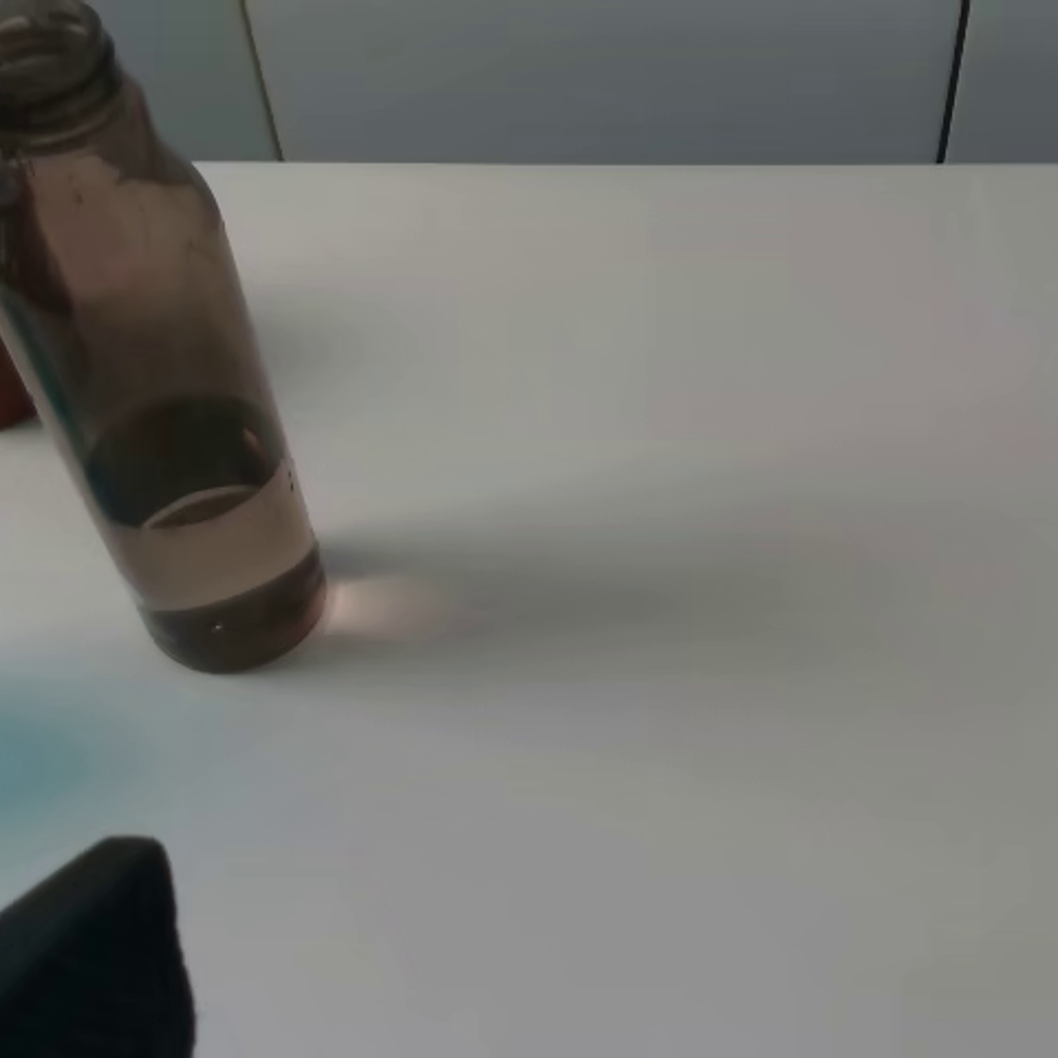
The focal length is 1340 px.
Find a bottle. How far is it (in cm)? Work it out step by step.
Position in the image: (137, 353)
Opposite edges: (24, 385), (239, 278)
Size in the image = √((239 - 24)² + (385 - 278)²) = 240 px
Real size ≈ 6.3 cm
Distance from the camera = focal length · real size / size in the image = 1340 · 6.3 / 240 = 35.2 cm
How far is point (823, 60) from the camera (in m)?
0.73
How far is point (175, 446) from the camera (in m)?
0.38
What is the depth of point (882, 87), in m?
0.74
